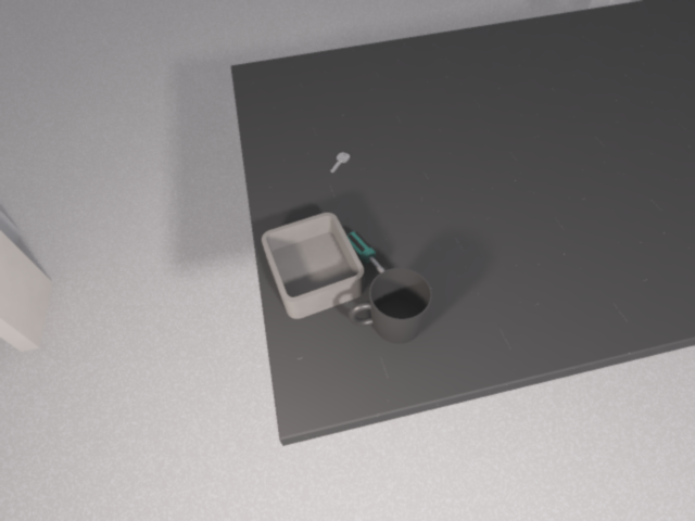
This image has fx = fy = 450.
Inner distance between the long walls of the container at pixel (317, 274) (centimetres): 10.1 cm
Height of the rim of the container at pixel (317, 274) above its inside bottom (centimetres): 3.8 cm
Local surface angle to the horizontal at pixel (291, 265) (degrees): 0 deg
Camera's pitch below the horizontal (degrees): 53 deg
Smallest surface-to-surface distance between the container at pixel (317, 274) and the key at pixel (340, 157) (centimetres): 13.5 cm
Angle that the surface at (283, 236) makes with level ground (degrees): 89 deg
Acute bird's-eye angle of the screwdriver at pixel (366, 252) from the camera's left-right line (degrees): 56 deg
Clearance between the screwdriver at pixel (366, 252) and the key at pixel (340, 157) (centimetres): 15.6 cm
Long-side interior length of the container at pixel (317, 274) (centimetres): 11.7 cm
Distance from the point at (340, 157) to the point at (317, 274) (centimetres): 25.6 cm
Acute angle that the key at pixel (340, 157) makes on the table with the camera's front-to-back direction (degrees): 32 deg
